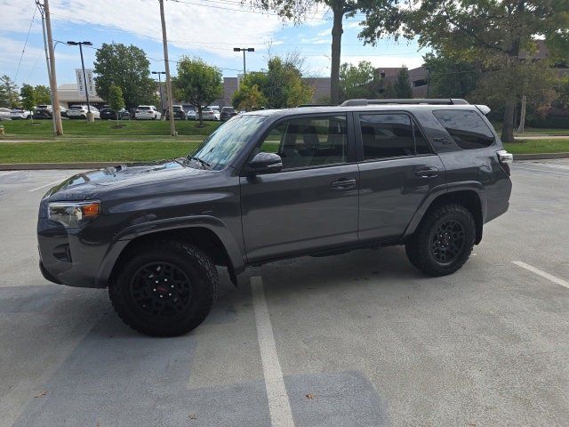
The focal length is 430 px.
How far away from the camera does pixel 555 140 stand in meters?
22.9

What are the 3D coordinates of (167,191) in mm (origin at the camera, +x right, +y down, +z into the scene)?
(-898, -167, 3285)

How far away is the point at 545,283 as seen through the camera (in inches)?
172

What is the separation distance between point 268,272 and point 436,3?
2044cm

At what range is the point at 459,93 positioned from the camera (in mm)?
46125

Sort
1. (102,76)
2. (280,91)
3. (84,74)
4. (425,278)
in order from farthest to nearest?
(102,76), (84,74), (280,91), (425,278)

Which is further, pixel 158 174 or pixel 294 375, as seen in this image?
pixel 158 174

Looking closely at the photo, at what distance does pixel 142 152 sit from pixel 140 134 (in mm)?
13879

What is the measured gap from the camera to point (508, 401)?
8.43 feet

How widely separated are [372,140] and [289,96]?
2770 centimetres

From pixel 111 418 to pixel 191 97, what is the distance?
111 ft

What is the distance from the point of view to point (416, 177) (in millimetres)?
4195

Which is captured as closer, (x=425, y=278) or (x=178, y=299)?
(x=178, y=299)

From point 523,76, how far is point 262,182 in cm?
1924

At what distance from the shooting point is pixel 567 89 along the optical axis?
35.2m

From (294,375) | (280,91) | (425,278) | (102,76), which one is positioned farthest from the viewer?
(102,76)

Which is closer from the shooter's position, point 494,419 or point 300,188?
point 494,419

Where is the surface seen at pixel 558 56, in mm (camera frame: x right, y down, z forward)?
(12993, -7434, 20250)

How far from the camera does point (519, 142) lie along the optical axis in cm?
2144

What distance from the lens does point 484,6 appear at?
64.0 feet

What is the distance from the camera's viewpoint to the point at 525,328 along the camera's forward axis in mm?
3445

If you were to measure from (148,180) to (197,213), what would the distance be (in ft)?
1.57

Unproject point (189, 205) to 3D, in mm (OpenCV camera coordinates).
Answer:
(-734, -65, 3314)
